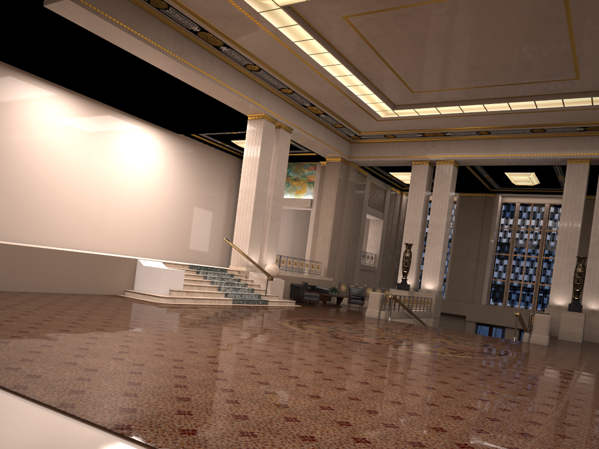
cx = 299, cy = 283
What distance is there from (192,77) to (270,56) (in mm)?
2351

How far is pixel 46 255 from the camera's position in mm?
11257

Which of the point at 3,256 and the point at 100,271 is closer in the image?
the point at 3,256

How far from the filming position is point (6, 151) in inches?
628

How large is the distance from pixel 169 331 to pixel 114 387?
355 centimetres

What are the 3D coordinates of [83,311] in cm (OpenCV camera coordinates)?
(-369, 47, 883)

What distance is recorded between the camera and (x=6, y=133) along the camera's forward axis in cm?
1588

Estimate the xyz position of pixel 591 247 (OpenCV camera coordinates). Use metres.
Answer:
(10.15, -1.27, 17.93)

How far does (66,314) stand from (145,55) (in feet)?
28.3

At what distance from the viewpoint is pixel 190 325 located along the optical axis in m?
8.62

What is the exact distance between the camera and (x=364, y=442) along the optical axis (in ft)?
11.5

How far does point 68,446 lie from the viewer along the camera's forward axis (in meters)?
2.85

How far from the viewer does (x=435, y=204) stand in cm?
2088

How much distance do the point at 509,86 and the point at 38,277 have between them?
14.0m

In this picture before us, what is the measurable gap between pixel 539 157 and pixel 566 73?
16.4 feet

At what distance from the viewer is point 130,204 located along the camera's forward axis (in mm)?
20159

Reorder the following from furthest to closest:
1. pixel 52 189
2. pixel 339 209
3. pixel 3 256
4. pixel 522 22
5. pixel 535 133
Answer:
pixel 339 209 > pixel 535 133 > pixel 52 189 > pixel 522 22 > pixel 3 256

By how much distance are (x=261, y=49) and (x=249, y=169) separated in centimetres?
415

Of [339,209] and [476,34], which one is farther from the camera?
[339,209]

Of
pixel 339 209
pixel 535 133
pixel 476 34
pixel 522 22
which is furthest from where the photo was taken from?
pixel 339 209

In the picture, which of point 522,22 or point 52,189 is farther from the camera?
point 52,189

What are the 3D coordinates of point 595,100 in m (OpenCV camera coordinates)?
(8.83, -5.46, 15.35)

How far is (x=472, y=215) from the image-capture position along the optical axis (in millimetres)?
26648
